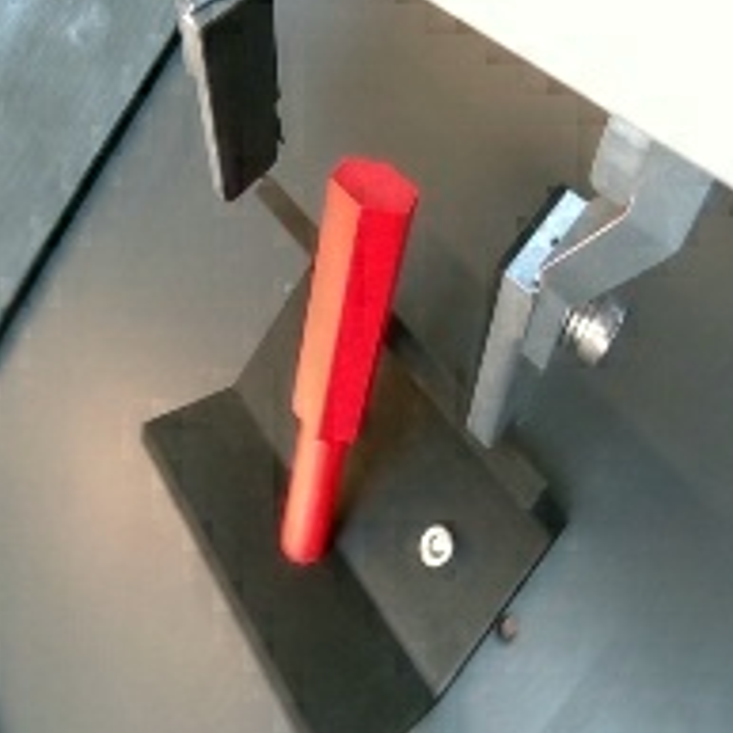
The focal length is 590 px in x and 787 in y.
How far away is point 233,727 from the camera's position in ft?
0.70

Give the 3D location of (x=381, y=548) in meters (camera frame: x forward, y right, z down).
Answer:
(0.198, 0.005, 0.046)

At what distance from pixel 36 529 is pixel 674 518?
275 millimetres

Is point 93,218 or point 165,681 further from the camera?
point 93,218

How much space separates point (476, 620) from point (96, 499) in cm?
18.2

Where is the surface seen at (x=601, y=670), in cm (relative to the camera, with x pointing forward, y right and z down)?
(17.1, 6.7, 6.5)

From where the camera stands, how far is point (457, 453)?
0.20 meters

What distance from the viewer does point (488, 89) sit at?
231 mm

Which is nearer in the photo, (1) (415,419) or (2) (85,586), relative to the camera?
(1) (415,419)

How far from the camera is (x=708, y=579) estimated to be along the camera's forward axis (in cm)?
16.7

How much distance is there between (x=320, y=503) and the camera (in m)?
0.19

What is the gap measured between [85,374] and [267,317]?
4.30 inches

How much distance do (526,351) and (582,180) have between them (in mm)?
116

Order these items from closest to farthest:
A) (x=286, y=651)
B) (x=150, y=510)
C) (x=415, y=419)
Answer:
(x=286, y=651) < (x=415, y=419) < (x=150, y=510)

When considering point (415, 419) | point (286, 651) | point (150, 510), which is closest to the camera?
point (286, 651)

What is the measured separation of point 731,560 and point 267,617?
13.2 cm

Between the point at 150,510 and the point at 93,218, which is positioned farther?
the point at 93,218

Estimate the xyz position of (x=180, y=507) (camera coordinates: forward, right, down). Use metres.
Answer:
(0.200, -0.064, 0.037)

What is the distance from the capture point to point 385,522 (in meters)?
0.20

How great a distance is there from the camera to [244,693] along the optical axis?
0.21m

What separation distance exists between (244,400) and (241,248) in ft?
0.19

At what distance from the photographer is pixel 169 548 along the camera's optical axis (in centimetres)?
24.4

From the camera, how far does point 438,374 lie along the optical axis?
159 mm
